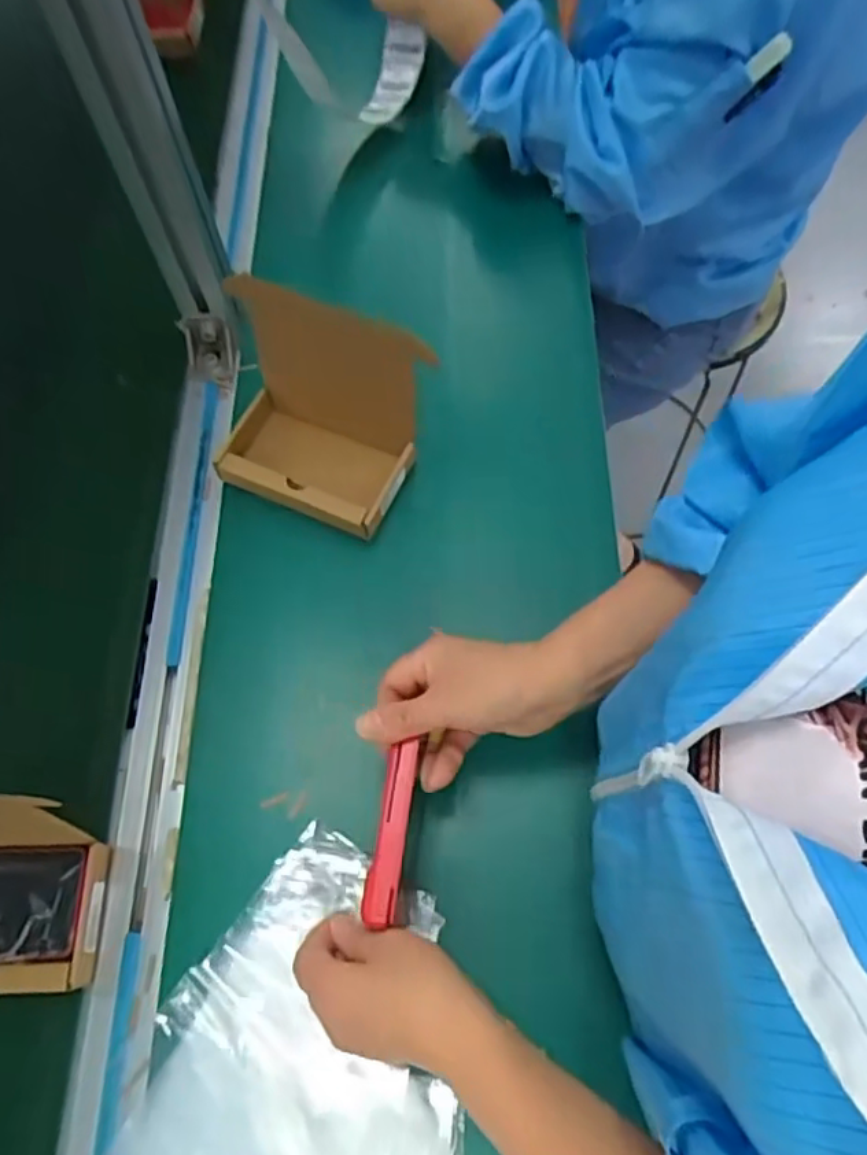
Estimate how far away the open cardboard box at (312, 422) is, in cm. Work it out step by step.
Edge pixels: (224, 287), (436, 362)
Real size ≈ 16.0 cm
Apparent size = sqrt((436 - 224)^2 + (362 - 287)^2) = 225 px
Focal length ≈ 770 px
Distance from the camera = focal length * real size / apparent size = 770 * 16.0 / 225 = 54.8 cm
